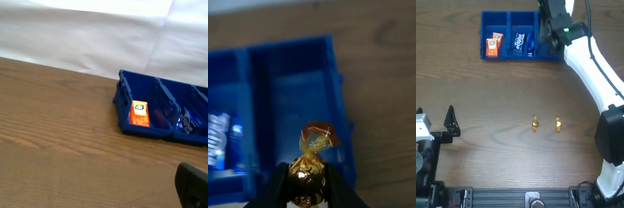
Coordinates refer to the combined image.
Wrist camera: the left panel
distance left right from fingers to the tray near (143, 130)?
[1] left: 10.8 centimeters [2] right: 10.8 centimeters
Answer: 2
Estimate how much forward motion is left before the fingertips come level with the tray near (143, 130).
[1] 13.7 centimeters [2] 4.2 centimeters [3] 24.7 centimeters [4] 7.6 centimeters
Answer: 3
